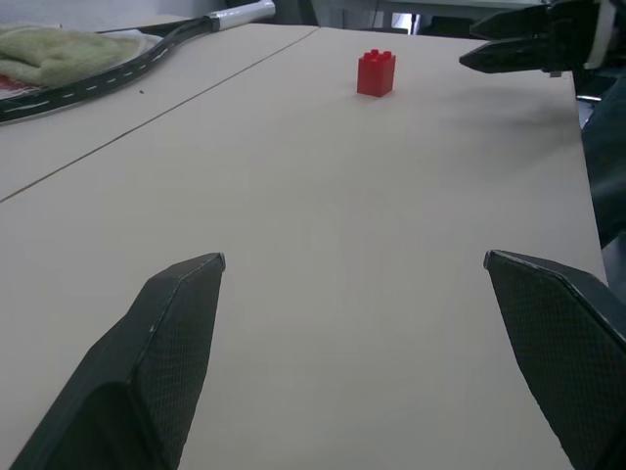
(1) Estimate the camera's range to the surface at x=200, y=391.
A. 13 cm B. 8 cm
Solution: B
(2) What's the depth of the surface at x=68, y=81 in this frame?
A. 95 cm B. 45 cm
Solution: B
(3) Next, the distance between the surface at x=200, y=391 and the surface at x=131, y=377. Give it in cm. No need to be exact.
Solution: 3 cm.
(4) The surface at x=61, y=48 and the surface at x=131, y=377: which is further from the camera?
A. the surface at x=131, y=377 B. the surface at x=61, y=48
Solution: B
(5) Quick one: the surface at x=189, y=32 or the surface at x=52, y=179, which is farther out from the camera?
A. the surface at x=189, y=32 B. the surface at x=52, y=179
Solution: A
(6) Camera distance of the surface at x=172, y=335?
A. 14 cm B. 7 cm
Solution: B
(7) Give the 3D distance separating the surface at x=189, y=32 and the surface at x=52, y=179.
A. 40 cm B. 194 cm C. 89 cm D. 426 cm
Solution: A
